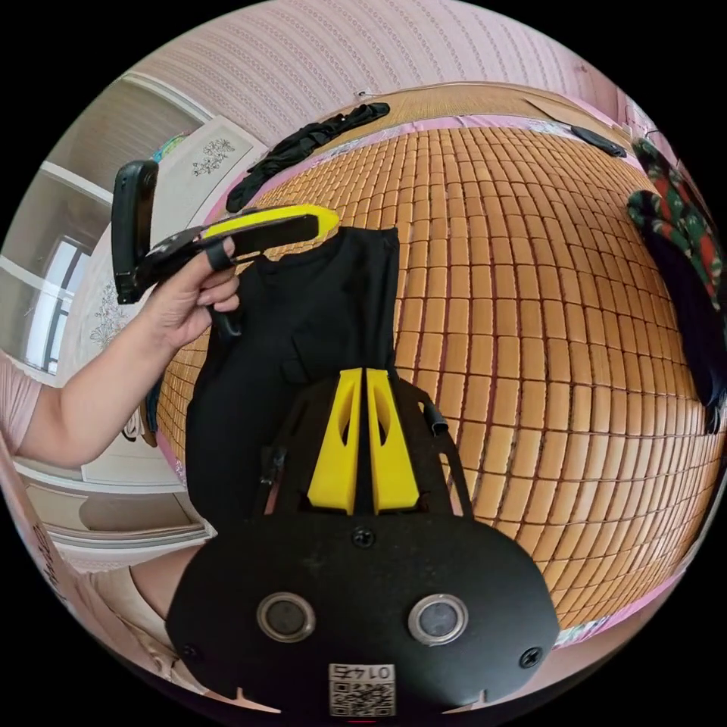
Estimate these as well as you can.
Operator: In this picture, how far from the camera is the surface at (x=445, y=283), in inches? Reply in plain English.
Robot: Looking through the camera, the surface at (x=445, y=283) is about 8.6 in away.
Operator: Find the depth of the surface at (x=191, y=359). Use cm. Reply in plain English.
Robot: Looking through the camera, the surface at (x=191, y=359) is about 46.1 cm away.
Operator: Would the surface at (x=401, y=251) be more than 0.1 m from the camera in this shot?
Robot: Yes
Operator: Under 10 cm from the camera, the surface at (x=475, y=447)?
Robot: No
